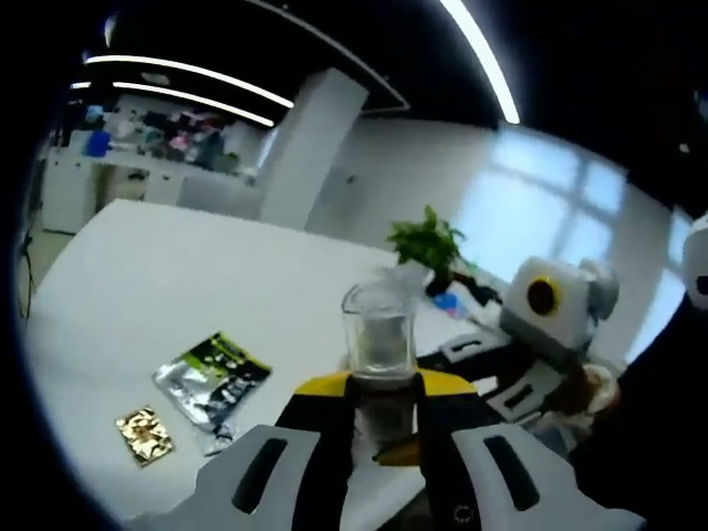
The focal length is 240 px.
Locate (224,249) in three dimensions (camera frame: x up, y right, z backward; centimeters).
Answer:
(7.0, -46.2, -59.9)

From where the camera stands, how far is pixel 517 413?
97 mm

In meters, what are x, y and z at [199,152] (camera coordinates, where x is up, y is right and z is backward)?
(2.016, -2.973, -2.703)

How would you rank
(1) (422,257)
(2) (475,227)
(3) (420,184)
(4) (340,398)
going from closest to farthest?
1. (4) (340,398)
2. (1) (422,257)
3. (2) (475,227)
4. (3) (420,184)

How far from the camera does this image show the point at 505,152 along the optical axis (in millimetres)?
2097

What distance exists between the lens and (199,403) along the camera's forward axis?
7.39 inches

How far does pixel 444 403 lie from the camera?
7.6 cm

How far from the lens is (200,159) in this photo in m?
2.715

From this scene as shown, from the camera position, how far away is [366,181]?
9.951 ft

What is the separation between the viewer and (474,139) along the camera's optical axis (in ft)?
7.532

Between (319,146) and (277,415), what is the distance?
112.42 inches

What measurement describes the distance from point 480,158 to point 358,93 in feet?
5.615

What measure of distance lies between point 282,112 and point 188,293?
16.309 ft

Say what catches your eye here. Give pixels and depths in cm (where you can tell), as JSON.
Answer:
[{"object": "green plant", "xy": [429, 241], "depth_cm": 105.4}, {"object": "small gold packet", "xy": [144, 434]}, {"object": "white table", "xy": [200, 277], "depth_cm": 42.2}]

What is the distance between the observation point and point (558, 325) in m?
0.114

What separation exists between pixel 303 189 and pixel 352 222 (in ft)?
2.642

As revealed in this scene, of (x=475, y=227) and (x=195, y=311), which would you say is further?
(x=475, y=227)
